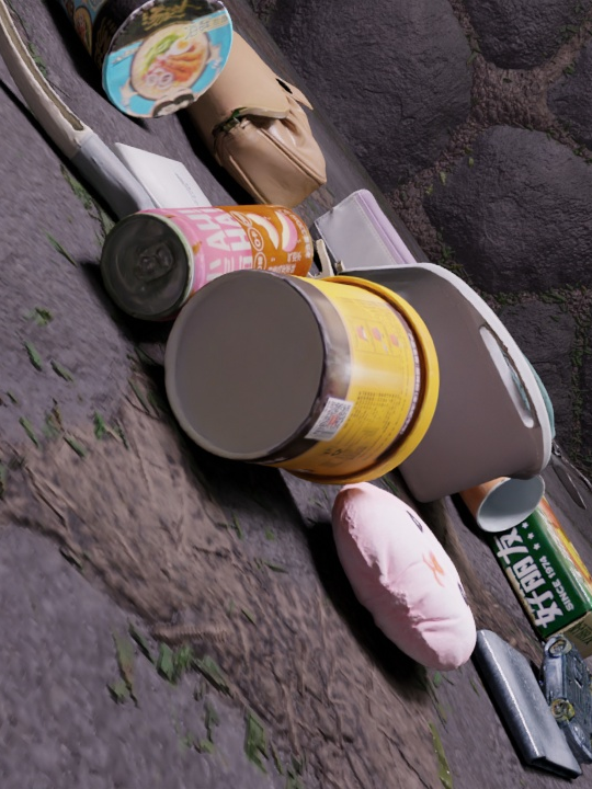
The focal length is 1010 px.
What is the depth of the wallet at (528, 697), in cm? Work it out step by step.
Endpoints: (484, 629), (556, 775)
Real span ≈ 11.9 cm
Apparent span = √((556 - 484)² + (775 - 629)²) = 163 px
Distance = focal length · real span / apparent span = 1010 · 11.9 / 163 = 73.7 cm
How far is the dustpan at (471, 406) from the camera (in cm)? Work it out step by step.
Endpoints: (423, 262), (486, 482)
Real span ≈ 20.2 cm
Apparent span = √((486 - 423)² + (482 - 262)²) = 229 px
Distance = focal length · real span / apparent span = 1010 · 20.2 / 229 = 89.1 cm
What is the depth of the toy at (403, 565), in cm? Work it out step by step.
Endpoints: (342, 486), (462, 665)
Real span ≈ 13.0 cm
Apparent span = √((462 - 342)² + (665 - 486)²) = 216 px
Distance = focal length · real span / apparent span = 1010 · 13.0 / 216 = 60.8 cm
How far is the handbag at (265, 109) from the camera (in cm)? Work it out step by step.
Endpoints: (217, 76), (325, 184)
Real span ≈ 15.0 cm
Apparent span = √((325 - 217)² + (184 - 76)²) = 153 px
Distance = focal length · real span / apparent span = 1010 · 15.0 / 153 = 99.0 cm
